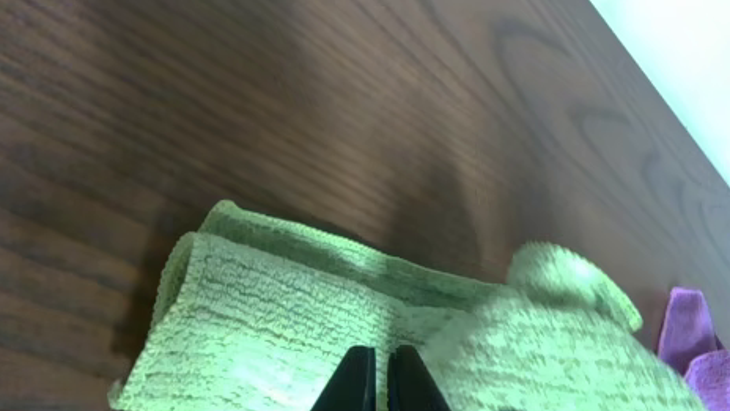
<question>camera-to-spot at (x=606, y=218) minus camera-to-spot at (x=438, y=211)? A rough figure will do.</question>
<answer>139 mm</answer>
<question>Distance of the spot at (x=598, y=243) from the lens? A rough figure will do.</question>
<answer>391 mm</answer>
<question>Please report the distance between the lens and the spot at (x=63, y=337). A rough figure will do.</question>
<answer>150 mm</answer>
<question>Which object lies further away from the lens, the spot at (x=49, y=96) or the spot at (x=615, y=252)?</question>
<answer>the spot at (x=615, y=252)</answer>
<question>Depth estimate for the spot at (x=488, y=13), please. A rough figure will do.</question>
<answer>302 mm</answer>
